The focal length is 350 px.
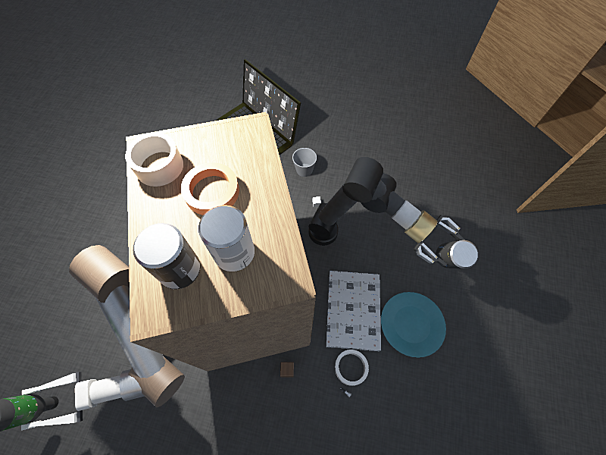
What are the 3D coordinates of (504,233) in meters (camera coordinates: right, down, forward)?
(0.698, 0.022, 1.229)

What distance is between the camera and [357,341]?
3.438 ft

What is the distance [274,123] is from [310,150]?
8.53 inches

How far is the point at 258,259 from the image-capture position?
2.072 feet

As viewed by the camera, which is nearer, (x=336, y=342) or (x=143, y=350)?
(x=143, y=350)

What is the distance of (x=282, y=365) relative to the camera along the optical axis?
3.285 feet

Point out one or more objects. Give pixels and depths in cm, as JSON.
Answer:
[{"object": "book", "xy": [354, 311], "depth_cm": 108.9}, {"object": "plate", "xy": [413, 324], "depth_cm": 108.4}, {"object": "can", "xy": [458, 254], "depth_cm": 91.9}]

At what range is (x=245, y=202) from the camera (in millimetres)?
685

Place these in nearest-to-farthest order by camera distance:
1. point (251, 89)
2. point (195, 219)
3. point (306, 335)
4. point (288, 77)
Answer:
point (195, 219)
point (306, 335)
point (251, 89)
point (288, 77)

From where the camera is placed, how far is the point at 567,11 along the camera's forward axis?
1.156 metres

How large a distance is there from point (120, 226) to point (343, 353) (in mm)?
871

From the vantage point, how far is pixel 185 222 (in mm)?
665

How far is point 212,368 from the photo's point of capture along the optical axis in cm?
100.9

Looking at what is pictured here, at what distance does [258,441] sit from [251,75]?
1227mm

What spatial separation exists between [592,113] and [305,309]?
157.4cm

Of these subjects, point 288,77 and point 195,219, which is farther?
point 288,77

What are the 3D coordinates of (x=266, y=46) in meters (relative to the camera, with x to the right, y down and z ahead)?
(-0.174, -0.854, 1.674)

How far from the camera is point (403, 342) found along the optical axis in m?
1.058
